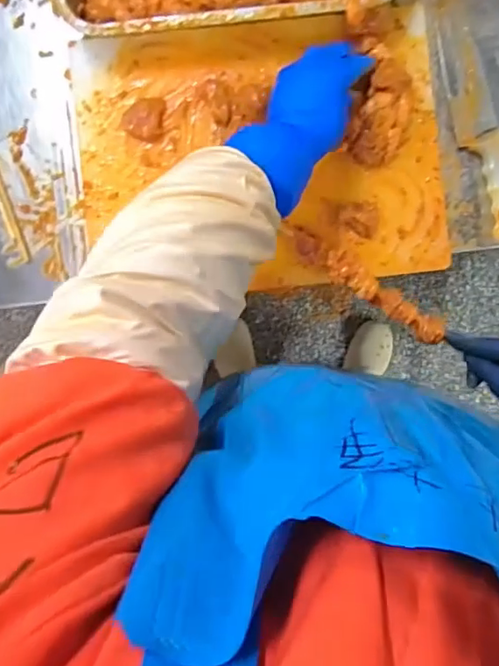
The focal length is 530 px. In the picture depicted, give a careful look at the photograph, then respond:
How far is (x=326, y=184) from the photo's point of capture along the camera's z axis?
540mm

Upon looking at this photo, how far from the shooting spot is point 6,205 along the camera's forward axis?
583 millimetres

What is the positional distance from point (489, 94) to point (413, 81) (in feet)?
0.275

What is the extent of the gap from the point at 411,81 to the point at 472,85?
7.0 cm

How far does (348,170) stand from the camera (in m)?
0.535

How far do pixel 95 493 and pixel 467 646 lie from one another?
153mm

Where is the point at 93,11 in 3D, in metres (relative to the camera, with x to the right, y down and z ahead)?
(-0.156, -0.326, 0.525)

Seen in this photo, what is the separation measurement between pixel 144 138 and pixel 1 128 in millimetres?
160

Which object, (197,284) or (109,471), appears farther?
(197,284)

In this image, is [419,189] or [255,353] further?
[255,353]

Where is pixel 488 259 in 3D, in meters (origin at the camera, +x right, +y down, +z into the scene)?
(0.631, -0.196, 1.336)

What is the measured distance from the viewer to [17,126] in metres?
0.579

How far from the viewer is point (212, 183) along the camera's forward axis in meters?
0.385

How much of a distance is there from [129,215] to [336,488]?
260mm

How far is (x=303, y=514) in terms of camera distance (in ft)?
0.566

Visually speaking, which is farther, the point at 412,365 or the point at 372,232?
the point at 412,365

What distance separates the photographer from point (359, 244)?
21.72 inches

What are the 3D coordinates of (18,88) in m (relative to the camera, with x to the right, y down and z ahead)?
(-0.245, -0.265, 0.572)

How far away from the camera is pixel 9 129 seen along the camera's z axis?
0.578m

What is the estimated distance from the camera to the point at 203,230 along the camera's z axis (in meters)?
0.355

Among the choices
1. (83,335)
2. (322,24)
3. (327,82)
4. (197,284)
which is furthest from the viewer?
(322,24)

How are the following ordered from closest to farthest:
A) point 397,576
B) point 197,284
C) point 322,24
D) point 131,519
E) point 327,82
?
point 397,576 < point 131,519 < point 197,284 < point 327,82 < point 322,24
